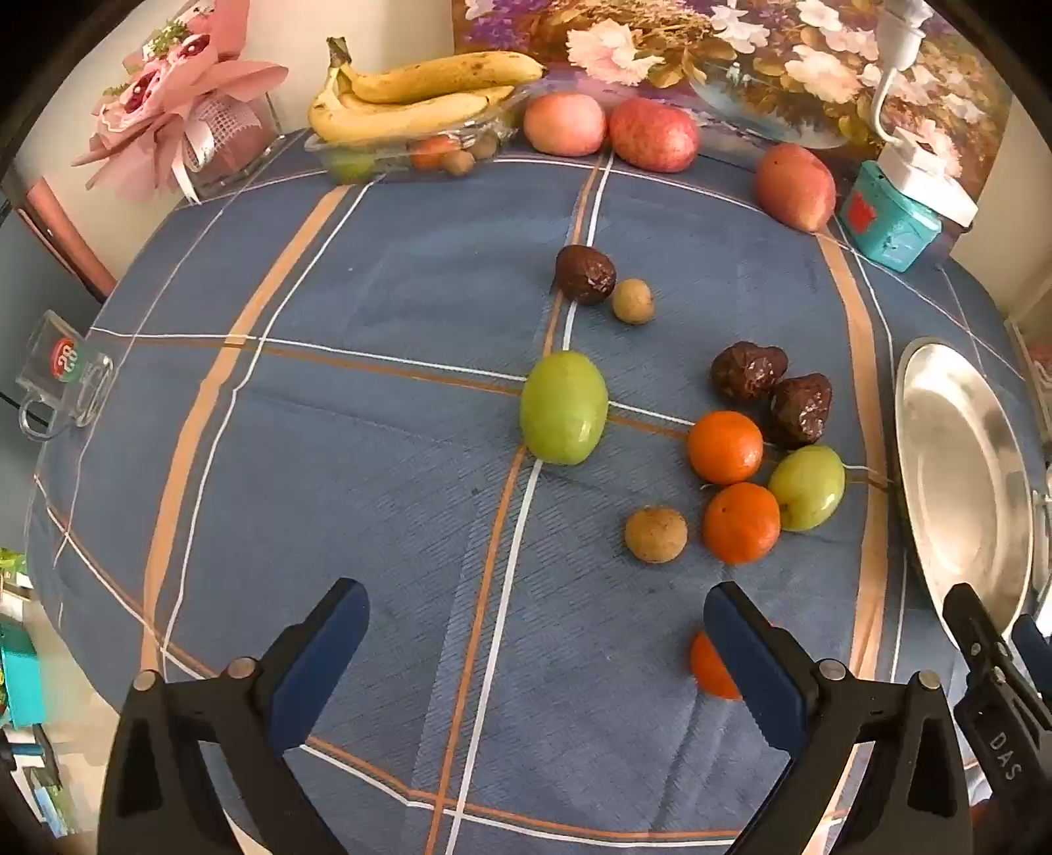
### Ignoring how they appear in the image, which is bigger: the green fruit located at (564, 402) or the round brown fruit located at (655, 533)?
the green fruit

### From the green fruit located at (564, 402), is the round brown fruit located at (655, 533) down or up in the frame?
down

